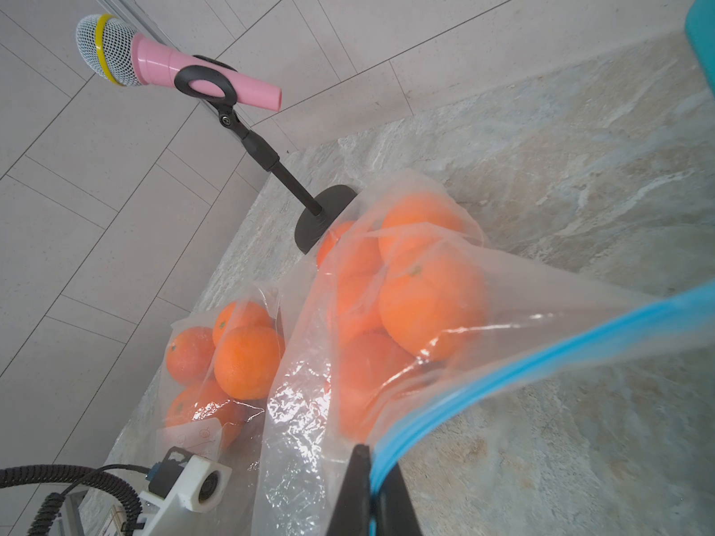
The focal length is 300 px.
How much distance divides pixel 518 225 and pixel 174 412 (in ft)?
1.302

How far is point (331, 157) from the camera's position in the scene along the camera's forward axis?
0.587 meters

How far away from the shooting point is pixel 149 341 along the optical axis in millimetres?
625

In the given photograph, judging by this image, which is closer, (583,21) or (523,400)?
(523,400)

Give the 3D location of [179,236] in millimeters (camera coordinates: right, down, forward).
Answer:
(-372, -61, 660)

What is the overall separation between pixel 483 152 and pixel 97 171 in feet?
2.127

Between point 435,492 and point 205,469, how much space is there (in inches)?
7.50

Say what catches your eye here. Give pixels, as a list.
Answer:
- blue zip strip (466, 395)

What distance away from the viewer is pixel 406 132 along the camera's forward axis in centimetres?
48.0

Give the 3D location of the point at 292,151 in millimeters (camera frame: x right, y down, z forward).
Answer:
(-149, -250, 713)

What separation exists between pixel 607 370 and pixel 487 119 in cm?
30.9

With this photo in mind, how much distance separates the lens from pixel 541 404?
202 millimetres

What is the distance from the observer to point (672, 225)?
8.08 inches

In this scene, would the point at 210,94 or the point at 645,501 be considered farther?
the point at 210,94

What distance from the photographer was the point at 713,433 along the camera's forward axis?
0.489ft

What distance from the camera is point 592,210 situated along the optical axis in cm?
24.5

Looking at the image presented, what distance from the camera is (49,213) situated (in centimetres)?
52.6

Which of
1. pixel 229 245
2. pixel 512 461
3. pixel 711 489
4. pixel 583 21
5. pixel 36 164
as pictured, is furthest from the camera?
pixel 229 245
